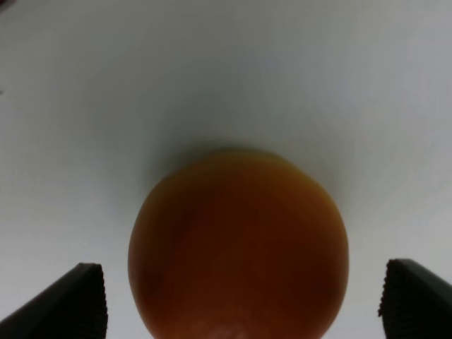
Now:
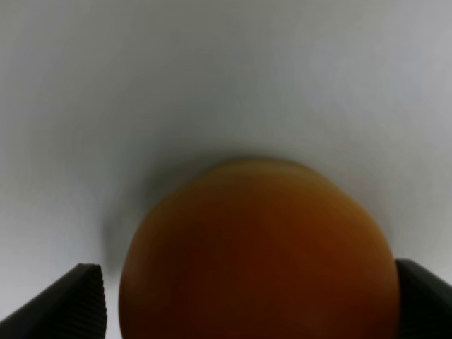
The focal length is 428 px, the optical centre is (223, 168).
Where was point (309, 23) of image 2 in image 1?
[289, 38]
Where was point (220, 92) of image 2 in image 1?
[216, 91]
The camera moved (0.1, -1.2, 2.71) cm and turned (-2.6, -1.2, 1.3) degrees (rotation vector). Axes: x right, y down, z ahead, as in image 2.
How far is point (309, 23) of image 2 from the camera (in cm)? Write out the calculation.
In image 1: (289, 38)
Lens distortion: small
Without the rotation = (289, 38) rotated by (2.6, 1.2, -1.3) degrees = (296, 14)
Disparity in x = 296 - 309 = -13 px
Pixels from centre = 296 - 223 = 73 px
Depth = (focal length · move right - pixels from centre · move ahead) / disparity = (428 · 0.1 - 73 · 2.71) / (-13) = (42.8 - 197.83) / (-13) = -155.03 / (-13) = 11.9 cm
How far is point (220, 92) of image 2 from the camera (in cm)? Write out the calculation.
In image 1: (216, 91)
Lens distortion: small
Without the rotation = (216, 91) rotated by (2.6, 1.2, -1.3) degrees = (223, 71)
Disparity in y = 71 - 92 = -21 px
Pixels from centre = 71 - 168 = -97 px
Depth = (focal length · move down - pixels from centre · move ahead) / disparity = (428 · (-1.2) - (-97) · 2.71) / (-21) = (-513.6 - (-262.87)) / (-21) = -250.73 / (-21) = 11.9 cm
